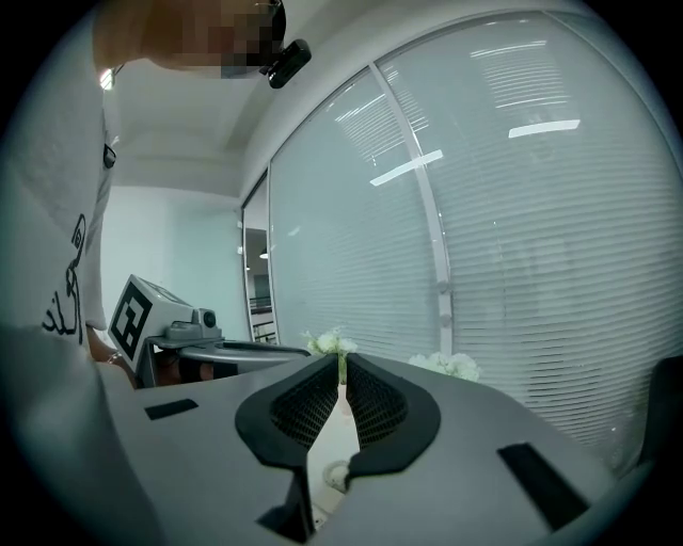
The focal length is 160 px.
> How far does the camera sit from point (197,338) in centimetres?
12.0 cm
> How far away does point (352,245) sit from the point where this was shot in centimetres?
63.1 cm
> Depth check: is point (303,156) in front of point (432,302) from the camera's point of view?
No
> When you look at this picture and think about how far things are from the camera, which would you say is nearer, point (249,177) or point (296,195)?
Point (296,195)
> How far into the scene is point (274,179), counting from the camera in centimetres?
107.1 cm
